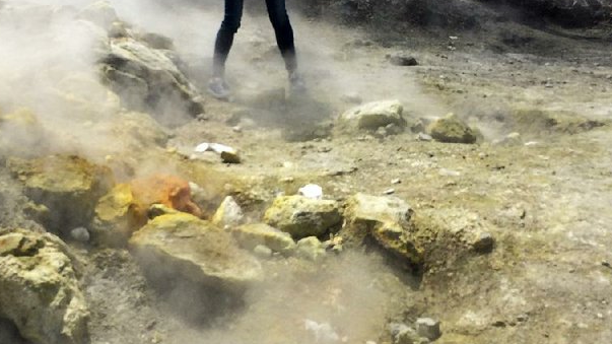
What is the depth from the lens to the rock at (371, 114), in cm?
360.2
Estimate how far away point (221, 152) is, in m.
3.22
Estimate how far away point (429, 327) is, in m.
2.09
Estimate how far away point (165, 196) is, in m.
2.64
